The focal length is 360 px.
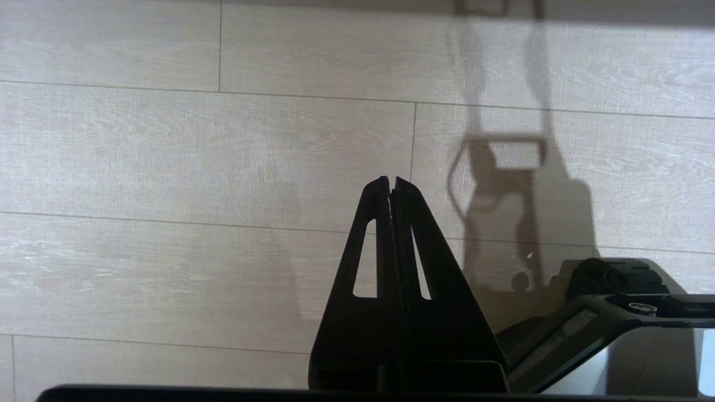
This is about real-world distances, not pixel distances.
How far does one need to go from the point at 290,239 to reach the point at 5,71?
0.488 m

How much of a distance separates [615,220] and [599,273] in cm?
11.8

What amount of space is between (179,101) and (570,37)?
22.48 inches

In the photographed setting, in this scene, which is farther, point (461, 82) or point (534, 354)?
point (461, 82)

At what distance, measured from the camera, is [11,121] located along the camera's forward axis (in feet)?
1.776

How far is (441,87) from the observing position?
1.714 feet

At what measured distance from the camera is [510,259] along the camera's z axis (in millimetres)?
547

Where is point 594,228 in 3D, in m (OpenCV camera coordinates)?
(0.351, 0.038, 0.538)

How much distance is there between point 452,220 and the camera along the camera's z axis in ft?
1.780

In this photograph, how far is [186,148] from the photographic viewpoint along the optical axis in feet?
1.772

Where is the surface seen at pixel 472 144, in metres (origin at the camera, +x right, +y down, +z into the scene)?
(0.164, -0.085, 0.530)

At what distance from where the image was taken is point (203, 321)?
569 millimetres

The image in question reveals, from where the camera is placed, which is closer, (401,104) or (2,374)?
(401,104)

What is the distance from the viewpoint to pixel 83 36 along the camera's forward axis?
1.720ft

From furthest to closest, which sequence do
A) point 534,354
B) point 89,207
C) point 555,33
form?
point 89,207 > point 555,33 > point 534,354

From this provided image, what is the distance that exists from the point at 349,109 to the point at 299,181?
130 millimetres

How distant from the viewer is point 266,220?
548mm

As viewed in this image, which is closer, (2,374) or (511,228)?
(511,228)

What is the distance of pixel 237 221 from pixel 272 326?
0.173m

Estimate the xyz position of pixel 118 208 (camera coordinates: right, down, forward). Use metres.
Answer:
(-0.371, 0.009, 0.554)

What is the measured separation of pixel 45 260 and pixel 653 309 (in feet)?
2.637

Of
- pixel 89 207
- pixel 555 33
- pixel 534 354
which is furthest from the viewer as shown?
pixel 89 207

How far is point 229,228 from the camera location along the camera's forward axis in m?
0.551
